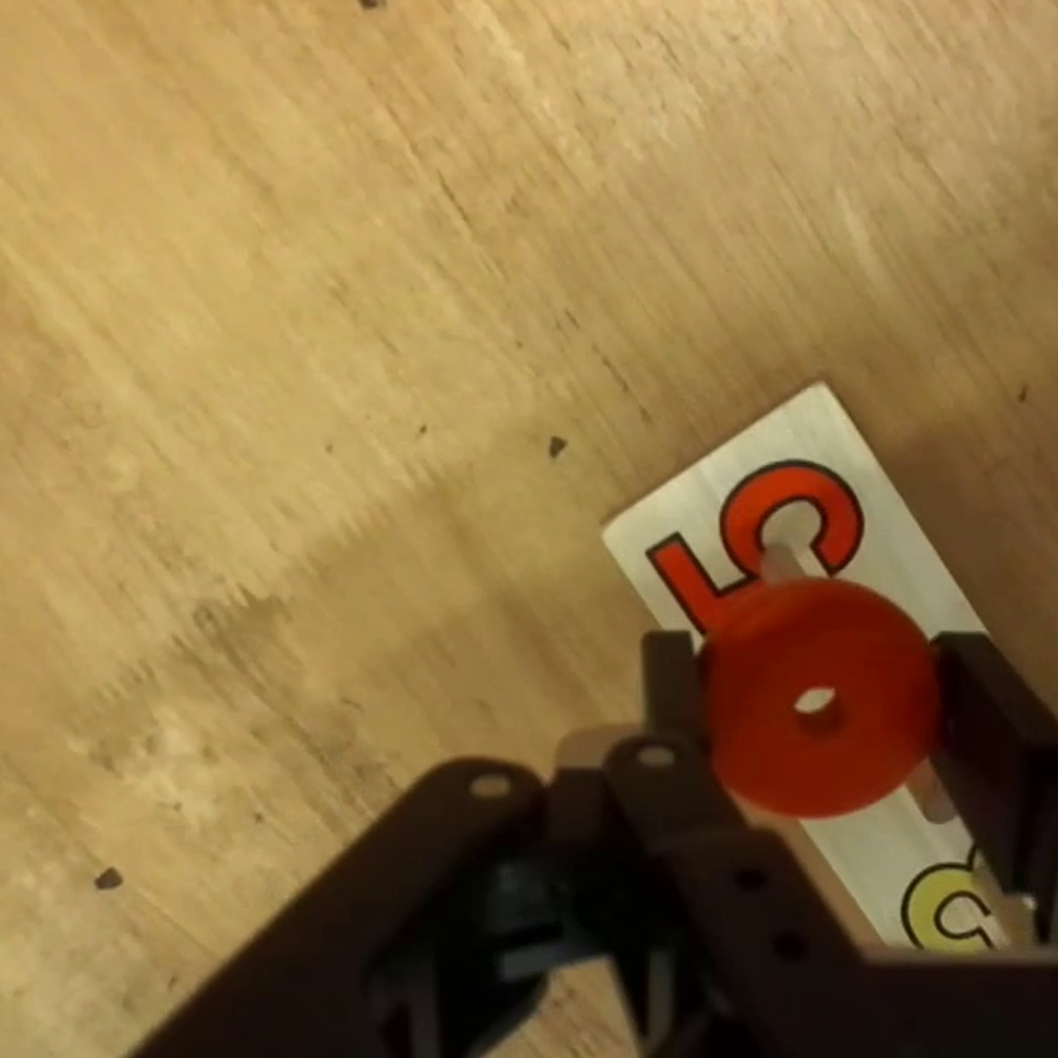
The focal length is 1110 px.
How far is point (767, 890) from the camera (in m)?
0.095
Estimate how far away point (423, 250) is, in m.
0.223
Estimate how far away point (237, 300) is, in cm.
22.6
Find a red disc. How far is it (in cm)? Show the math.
Location: (819, 672)
Edge pixels: (807, 579), (836, 812)
Size in pixels = sqrt((836 - 807)^2 + (812 - 579)^2) = 235 px
True size: about 3.5 cm
Depth = focal length * true size / size in pixels = 1110 * 3.5 / 235 = 16.5 cm
